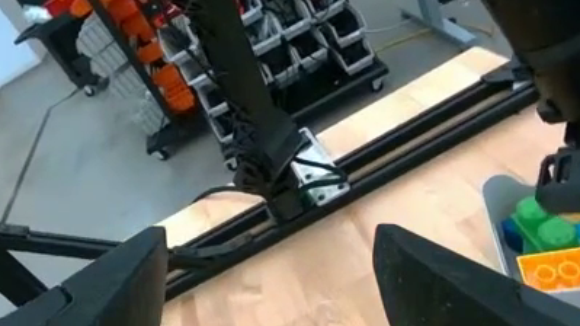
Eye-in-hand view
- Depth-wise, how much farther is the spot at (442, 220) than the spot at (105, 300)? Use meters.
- 0.51 meters more distance.
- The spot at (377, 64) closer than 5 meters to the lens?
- yep
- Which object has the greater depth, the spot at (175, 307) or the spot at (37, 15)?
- The more distant is the spot at (37, 15).
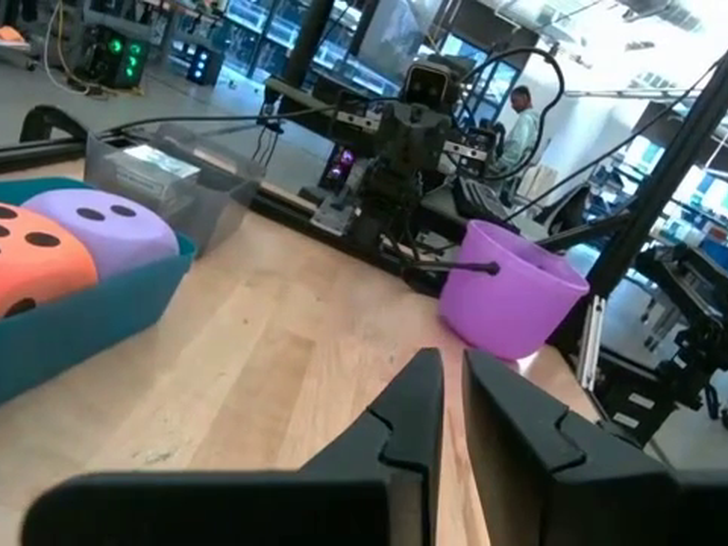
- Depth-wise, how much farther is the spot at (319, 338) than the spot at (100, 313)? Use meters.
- 0.17 meters more distance.
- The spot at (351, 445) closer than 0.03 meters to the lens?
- nope
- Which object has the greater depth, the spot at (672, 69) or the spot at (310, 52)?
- The more distant is the spot at (672, 69).
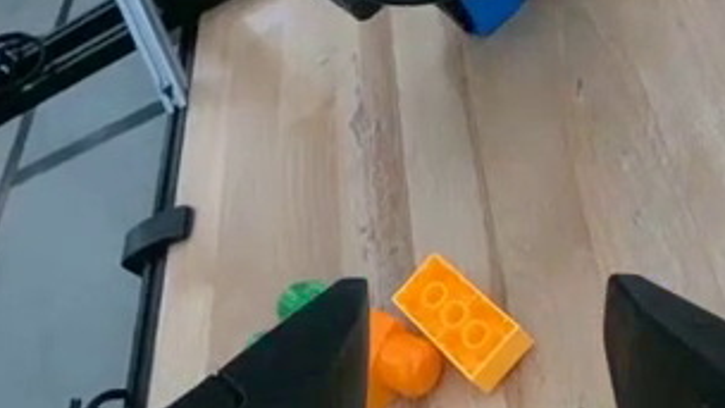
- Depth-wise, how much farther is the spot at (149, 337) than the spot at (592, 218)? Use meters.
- 0.13 meters more distance.
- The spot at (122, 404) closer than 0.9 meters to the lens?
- yep
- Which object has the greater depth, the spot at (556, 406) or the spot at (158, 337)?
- The more distant is the spot at (158, 337).
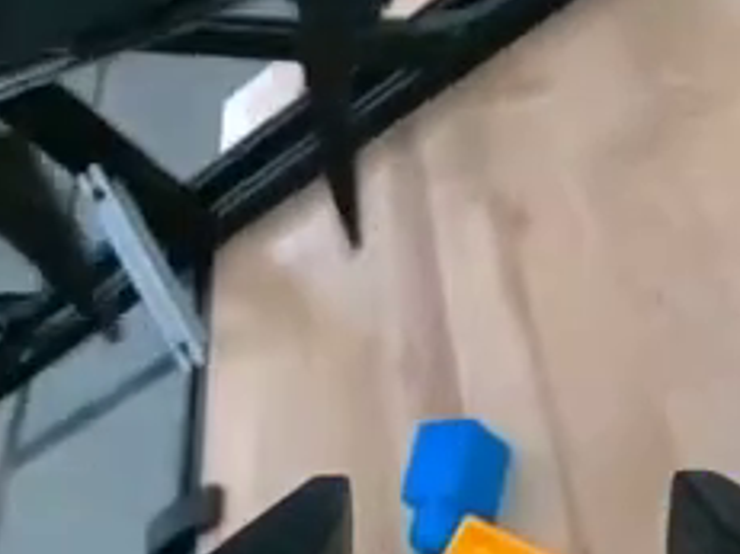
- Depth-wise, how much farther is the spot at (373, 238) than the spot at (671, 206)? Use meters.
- 0.15 meters more distance.
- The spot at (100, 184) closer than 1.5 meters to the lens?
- yep
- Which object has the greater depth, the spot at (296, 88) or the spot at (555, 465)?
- The more distant is the spot at (296, 88).
